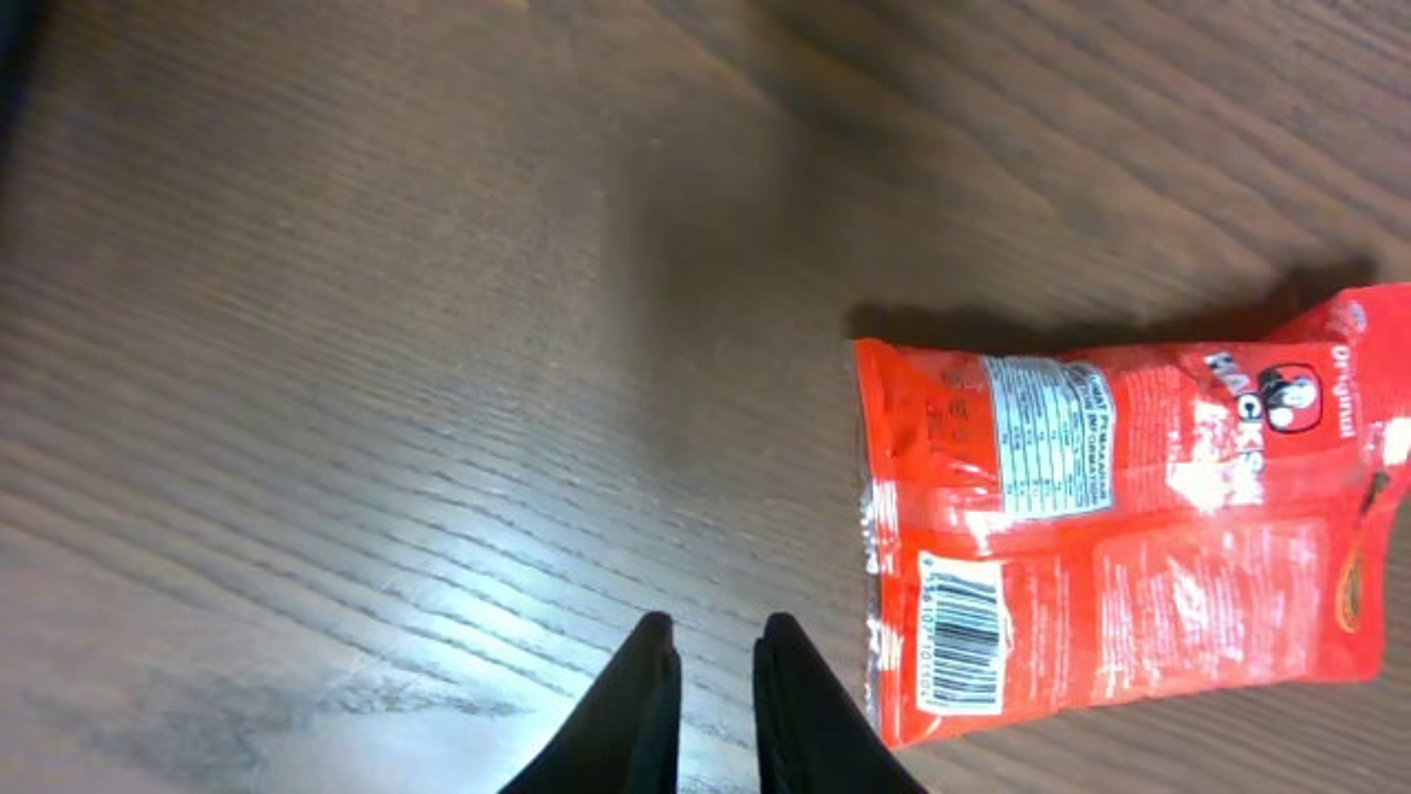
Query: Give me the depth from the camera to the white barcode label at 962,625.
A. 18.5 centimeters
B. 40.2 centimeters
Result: A. 18.5 centimeters
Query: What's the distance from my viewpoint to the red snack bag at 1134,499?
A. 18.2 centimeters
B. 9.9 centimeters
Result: A. 18.2 centimeters
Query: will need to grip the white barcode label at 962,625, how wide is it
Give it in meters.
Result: 0.021 meters
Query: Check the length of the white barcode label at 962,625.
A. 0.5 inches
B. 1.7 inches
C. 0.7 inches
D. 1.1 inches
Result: B. 1.7 inches
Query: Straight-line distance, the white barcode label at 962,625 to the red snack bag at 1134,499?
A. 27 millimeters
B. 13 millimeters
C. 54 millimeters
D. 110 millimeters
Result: C. 54 millimeters
